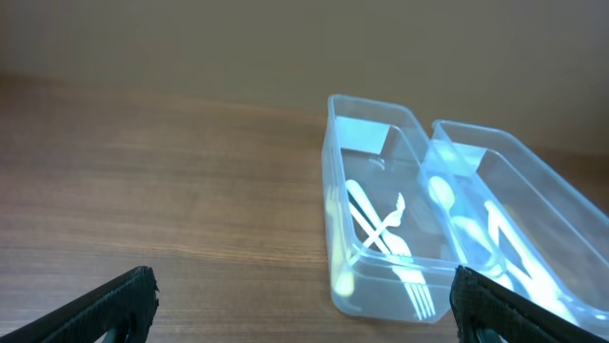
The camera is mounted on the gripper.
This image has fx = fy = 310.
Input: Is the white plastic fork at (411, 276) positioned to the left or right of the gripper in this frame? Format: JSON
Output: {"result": "right"}
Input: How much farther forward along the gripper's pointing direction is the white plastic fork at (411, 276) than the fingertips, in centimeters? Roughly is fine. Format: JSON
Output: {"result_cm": 11}
